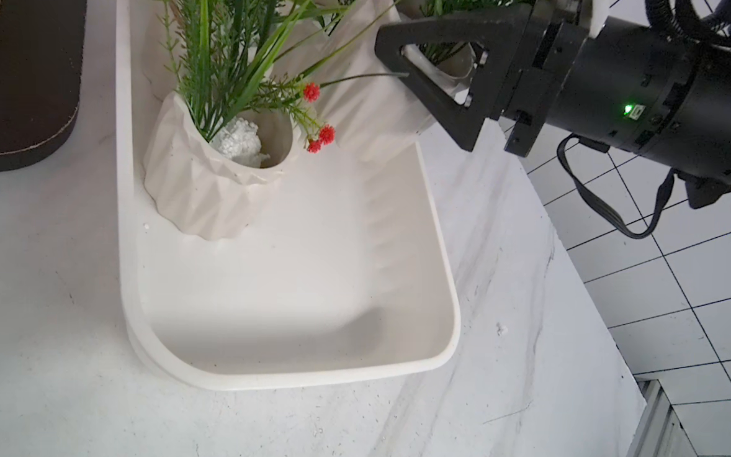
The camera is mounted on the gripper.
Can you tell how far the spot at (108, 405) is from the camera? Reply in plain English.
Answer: The range from the camera to the spot at (108, 405) is 8.5 inches.
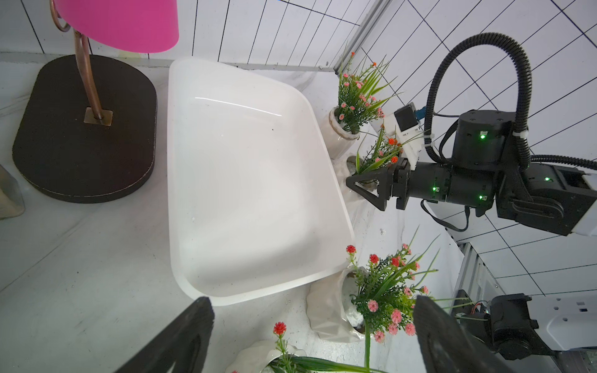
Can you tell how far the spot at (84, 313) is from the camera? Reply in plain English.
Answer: The range from the camera to the spot at (84, 313) is 8.1 inches.
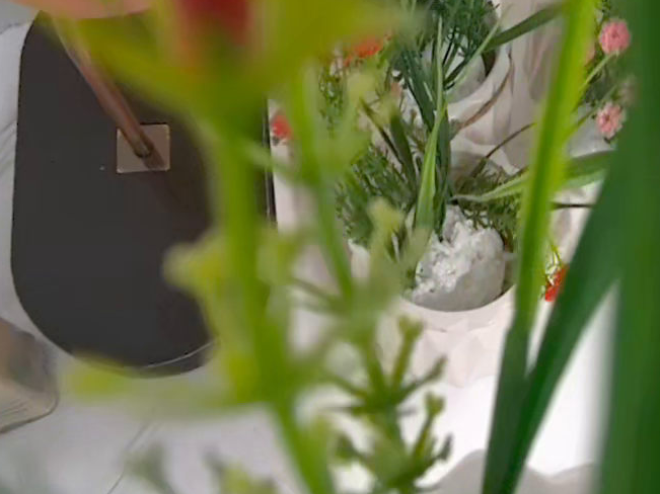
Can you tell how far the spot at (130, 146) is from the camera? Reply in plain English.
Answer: The range from the camera to the spot at (130, 146) is 15.7 inches.
